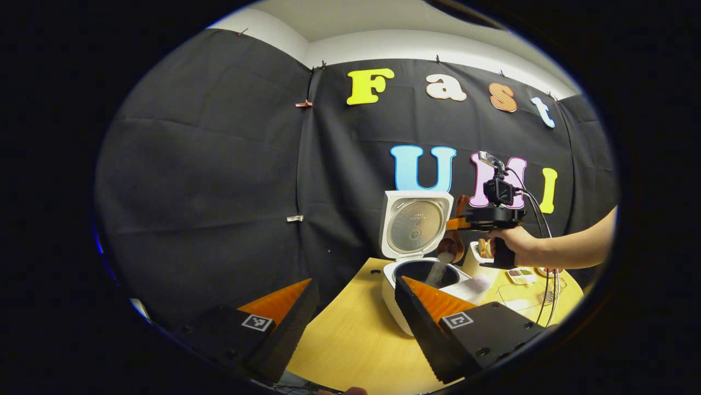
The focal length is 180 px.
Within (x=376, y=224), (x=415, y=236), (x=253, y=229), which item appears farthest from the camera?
(x=376, y=224)

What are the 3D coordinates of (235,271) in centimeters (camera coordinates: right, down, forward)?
(-48.4, 33.7, 56.6)

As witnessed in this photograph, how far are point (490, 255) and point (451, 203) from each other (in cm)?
28.7

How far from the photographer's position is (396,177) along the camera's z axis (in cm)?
86.0

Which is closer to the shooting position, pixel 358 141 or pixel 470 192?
pixel 470 192

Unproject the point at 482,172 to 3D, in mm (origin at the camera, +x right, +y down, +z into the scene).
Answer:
(670, -162, 694)

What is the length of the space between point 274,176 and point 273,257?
0.450 m

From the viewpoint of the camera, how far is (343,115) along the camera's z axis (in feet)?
2.968

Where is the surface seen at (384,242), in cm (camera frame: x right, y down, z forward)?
(10.6, 14.6, 52.2)

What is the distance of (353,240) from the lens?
3.119ft

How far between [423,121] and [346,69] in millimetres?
657

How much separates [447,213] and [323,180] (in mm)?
671

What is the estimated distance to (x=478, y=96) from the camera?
621mm

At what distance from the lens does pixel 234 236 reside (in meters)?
0.587

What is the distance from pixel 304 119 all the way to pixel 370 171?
540mm

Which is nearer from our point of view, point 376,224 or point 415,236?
point 415,236

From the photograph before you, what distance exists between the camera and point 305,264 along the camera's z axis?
38.79 inches

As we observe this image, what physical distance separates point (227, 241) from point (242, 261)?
0.131 m

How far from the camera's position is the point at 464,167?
733 mm

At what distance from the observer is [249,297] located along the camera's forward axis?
600 mm

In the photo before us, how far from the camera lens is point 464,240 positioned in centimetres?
74.3

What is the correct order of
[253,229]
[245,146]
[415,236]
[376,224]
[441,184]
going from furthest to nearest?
[376,224] > [441,184] > [253,229] > [245,146] > [415,236]
